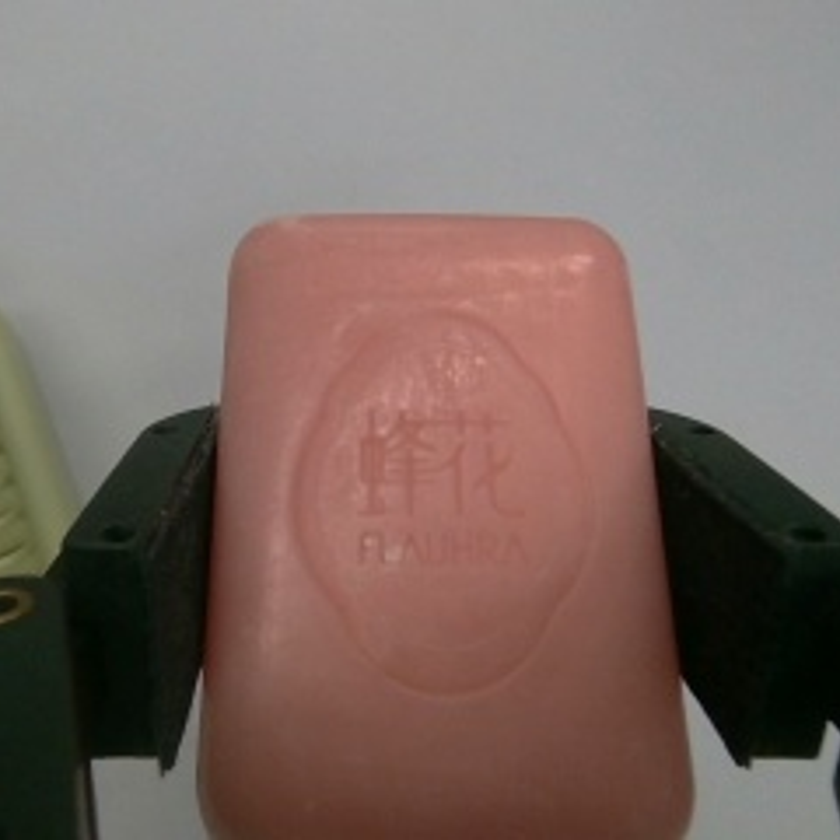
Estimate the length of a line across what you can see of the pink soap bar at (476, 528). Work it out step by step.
True size ≈ 4.5 cm
Edges: (215, 528), (656, 528)
Size in pixels = 656 - 215 = 441 px
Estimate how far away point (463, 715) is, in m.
0.07
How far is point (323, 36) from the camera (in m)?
0.29
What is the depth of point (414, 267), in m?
0.08
